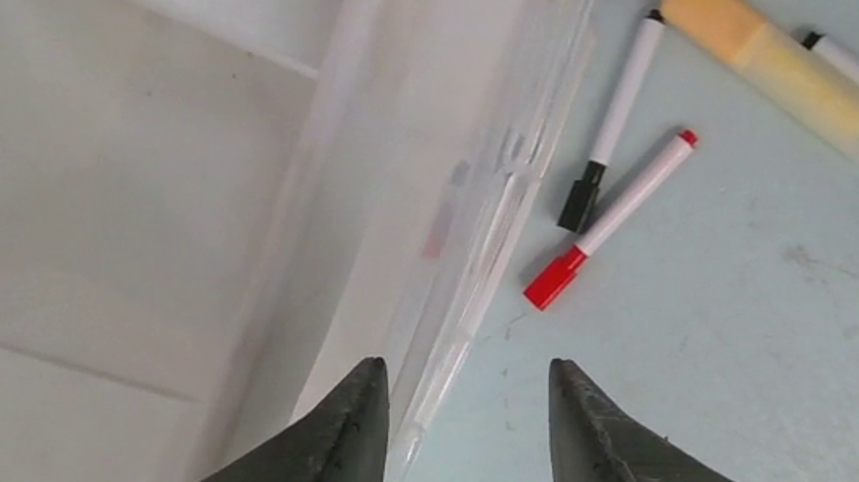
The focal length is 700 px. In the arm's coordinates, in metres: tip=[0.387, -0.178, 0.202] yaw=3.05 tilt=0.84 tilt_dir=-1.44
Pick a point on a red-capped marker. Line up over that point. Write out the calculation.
Red-capped marker: at (562, 268)
Where the gripper would land: (574, 295)
Gap right in the picture ≈ -0.004 m
Gap up in the picture ≈ 0.014 m
Picture right, in the arm's axes = (cos(yaw), sin(yaw)) = (cos(3.05), sin(3.05)) = (-0.996, 0.091)
Picture up, in the arm's axes = (-sin(yaw), cos(yaw)) = (-0.091, -0.996)
Move = gap right × picture right + gap up × picture up = -0.004 × (-0.996, 0.091) + 0.014 × (-0.091, -0.996) = (0.003, -0.014) m
Target = tip + move = (0.387, -0.178) + (0.003, -0.014) = (0.390, -0.192) m
Length of the move = √(0.003² + (-0.014)²) = 0.014 m
Lined up before the move (within 0.02 m)? 0.014 < 0.02, so yes
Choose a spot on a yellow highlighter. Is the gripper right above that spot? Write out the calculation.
Yellow highlighter: at (705, 12)
Where the gripper would land: (574, 295)
Gap right in the picture ≈ 0.057 m
Gap up in the picture ≈ 0.123 m
Picture right, in the arm's axes = (cos(yaw), sin(yaw)) = (cos(3.05), sin(3.05)) = (-0.996, 0.091)
Picture up, in the arm's axes = (-sin(yaw), cos(yaw)) = (-0.091, -0.996)
Move = gap right × picture right + gap up × picture up = 0.057 × (-0.996, 0.091) + 0.123 × (-0.091, -0.996) = (-0.068, -0.117) m
Target = tip + move = (0.387, -0.178) + (-0.068, -0.117) = (0.319, -0.295) m
Length of the move = √((-0.068)² + (-0.117)²) = 0.135 m
Lined up (within 0.02 m)? 0.135 ≥ 0.02, so no
